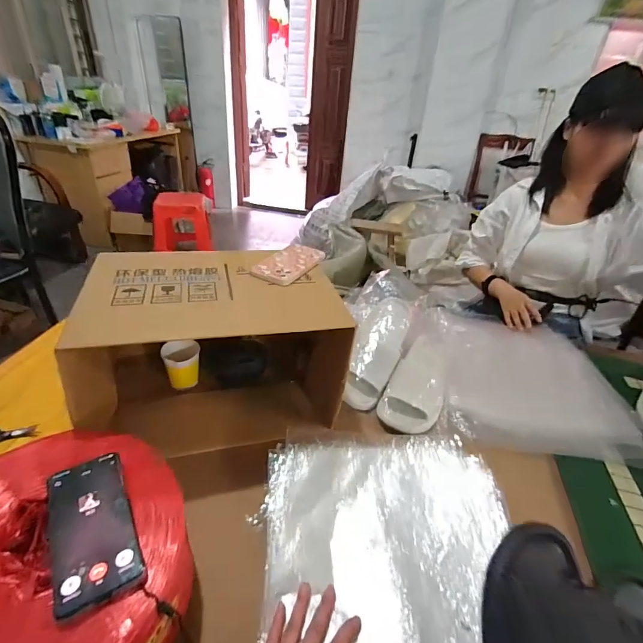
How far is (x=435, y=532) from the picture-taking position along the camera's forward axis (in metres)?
0.528

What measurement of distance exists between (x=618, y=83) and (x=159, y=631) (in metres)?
1.417

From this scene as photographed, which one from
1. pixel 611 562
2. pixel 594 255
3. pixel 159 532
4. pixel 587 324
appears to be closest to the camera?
pixel 159 532

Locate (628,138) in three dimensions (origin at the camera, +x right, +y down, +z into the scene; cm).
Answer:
(78.8, -46.8, 94.4)

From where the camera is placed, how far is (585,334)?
4.040ft

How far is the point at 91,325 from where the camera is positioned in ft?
1.649

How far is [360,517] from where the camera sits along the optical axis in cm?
54.1

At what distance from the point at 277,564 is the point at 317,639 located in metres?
0.092

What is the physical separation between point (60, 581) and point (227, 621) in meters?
0.237

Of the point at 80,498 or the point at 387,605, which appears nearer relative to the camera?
the point at 80,498

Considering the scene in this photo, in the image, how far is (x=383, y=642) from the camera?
1.396 feet

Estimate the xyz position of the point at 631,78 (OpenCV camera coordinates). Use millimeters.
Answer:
(778, -609, 925)

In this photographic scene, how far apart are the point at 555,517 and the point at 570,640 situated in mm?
374

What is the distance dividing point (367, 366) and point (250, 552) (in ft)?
1.247

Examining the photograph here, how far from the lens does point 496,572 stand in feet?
1.057

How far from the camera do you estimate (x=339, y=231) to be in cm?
147.9

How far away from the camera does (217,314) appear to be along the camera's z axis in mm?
578

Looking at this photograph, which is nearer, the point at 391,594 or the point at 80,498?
the point at 80,498

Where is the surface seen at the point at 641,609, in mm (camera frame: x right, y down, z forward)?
(304, 273, 349)

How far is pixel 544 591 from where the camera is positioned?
1.040 feet

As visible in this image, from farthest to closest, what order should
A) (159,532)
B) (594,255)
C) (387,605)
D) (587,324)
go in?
(587,324), (594,255), (387,605), (159,532)

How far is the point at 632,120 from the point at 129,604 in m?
1.360

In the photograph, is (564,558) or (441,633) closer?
(564,558)
